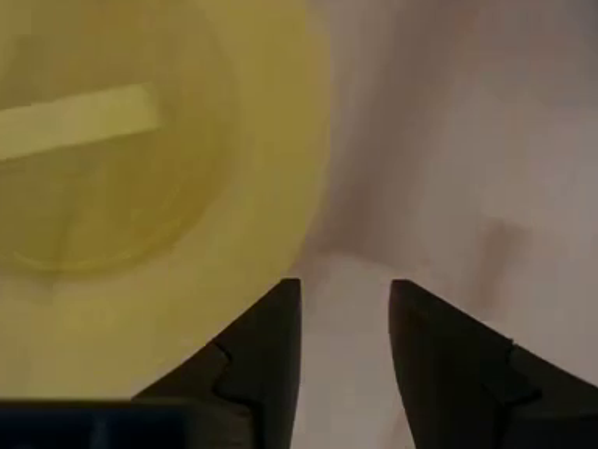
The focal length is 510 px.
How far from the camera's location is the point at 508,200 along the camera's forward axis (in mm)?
164

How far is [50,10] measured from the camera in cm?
12.4

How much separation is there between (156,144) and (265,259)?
0.146 feet

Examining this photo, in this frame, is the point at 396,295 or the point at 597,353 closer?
the point at 396,295

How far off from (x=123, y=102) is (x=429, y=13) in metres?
0.09

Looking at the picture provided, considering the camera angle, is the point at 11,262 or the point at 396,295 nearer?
the point at 396,295

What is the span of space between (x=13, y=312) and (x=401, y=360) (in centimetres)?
10.3

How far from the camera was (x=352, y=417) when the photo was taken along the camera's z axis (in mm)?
164

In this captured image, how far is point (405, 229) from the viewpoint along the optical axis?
0.16 meters

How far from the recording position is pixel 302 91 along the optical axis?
0.466ft

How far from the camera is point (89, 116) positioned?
0.13 meters

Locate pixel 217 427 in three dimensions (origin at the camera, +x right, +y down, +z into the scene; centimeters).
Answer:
(-0.7, 1.8, 4.4)

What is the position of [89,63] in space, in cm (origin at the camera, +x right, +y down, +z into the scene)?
(-5.3, -4.1, 12.8)

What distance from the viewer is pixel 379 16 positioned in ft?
0.47

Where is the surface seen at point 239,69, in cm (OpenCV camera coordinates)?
(-1.6, -4.2, 13.7)

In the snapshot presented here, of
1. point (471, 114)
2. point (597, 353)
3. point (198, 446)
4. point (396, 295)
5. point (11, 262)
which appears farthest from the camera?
point (597, 353)

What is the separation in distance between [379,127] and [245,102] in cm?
4.0

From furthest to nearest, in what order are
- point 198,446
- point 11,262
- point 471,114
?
point 471,114
point 11,262
point 198,446

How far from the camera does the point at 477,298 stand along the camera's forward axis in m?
0.17

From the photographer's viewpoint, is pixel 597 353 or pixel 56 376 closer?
pixel 56 376

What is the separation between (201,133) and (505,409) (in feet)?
0.34

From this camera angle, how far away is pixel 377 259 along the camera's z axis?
15.6 cm
